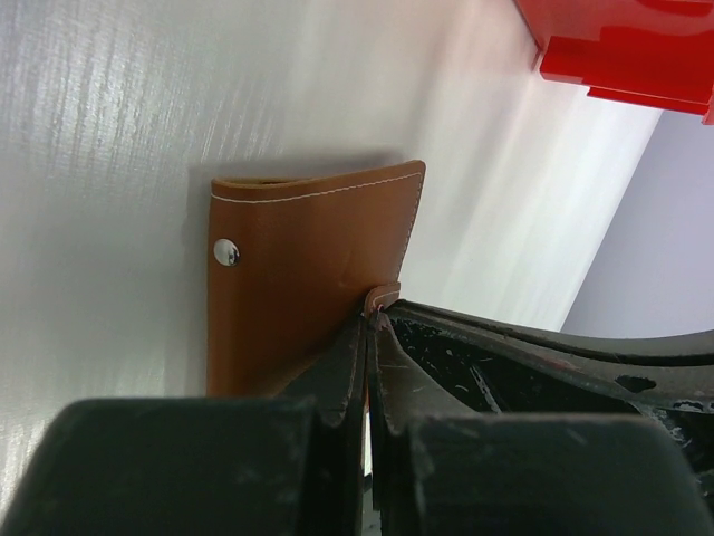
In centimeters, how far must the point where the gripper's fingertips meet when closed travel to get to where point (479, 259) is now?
10.1

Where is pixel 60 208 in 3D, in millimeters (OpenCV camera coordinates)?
(-52, -10, 74)

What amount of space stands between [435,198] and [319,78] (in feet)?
0.252

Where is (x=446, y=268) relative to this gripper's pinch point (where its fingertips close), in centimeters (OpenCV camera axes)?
(3.8, -1.9, 5.3)

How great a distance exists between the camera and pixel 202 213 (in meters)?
0.096

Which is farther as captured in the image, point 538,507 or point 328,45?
point 328,45

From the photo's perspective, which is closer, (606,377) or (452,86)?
(606,377)

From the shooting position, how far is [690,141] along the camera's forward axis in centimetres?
56.6

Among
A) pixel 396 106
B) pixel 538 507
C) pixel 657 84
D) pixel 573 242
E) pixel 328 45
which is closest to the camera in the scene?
pixel 538 507

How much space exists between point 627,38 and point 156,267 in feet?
0.621

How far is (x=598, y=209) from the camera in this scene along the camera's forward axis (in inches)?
17.19

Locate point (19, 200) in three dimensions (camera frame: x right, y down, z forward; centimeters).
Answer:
(-5.6, -1.1, 7.0)

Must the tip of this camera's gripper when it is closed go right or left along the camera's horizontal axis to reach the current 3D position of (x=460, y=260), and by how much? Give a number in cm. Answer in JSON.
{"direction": "right", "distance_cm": 4.6}

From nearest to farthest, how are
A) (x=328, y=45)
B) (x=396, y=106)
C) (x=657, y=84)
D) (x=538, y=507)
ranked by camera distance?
(x=538, y=507)
(x=328, y=45)
(x=396, y=106)
(x=657, y=84)

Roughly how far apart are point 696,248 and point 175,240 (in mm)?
674

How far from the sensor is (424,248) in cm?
17.8

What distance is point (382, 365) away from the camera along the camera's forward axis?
97mm

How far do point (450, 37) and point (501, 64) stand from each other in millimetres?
38

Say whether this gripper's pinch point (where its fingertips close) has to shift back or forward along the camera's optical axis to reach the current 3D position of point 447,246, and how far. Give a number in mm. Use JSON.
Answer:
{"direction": "forward", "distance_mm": 43}

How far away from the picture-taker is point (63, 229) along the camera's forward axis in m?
0.076

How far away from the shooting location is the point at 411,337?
0.148 meters

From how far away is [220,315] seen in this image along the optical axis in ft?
0.341

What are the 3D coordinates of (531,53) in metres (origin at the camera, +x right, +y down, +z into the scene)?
(0.069, -0.089, 0.177)

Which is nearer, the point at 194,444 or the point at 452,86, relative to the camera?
the point at 194,444

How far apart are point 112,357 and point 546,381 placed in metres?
0.115

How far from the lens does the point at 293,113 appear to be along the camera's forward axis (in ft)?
0.337

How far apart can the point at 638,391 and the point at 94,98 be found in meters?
0.139
